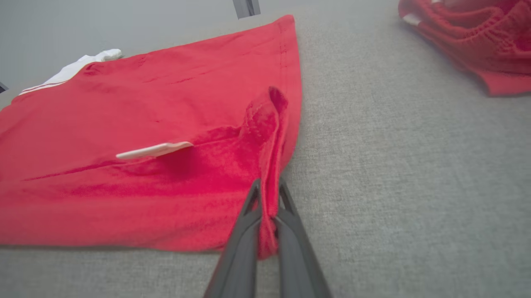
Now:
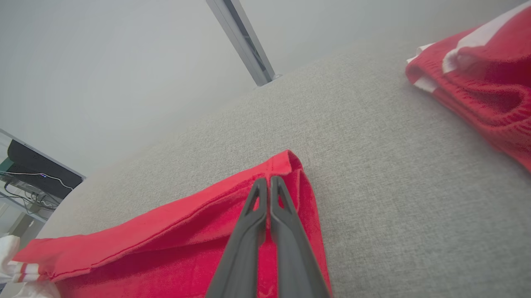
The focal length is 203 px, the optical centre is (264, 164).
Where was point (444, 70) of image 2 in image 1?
[432, 1]
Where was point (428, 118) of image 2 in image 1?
[409, 46]
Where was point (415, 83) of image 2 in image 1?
[404, 17]
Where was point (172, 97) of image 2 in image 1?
[140, 19]
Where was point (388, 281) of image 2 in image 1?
[360, 149]
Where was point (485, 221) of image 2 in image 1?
[446, 113]
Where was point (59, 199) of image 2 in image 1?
out of view
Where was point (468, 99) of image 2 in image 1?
[448, 25]
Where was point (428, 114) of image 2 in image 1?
[409, 43]
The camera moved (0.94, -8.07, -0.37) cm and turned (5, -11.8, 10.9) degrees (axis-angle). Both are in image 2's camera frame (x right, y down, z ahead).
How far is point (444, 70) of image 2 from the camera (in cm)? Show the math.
In image 1: (432, 1)
Lens distortion: too large to triangulate
Depth ≈ 14.7 cm
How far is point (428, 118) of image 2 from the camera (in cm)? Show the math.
In image 1: (409, 46)
Lens distortion: small
Corrected for the turn = (409, 46) rotated by (-5, 11.8, -10.9) degrees = (444, 19)
Shift in y = 19 - 118 = -99 px
Pixels from centre = 19 - 164 = -145 px
Depth = (focal length · move down - pixels from centre · move ahead) / shift = (203 · (-8.07) - (-145) · (-0.37)) / (-99) = (-1638.21 - 53.65) / (-99) = -1691.86 / (-99) = 17.1 cm
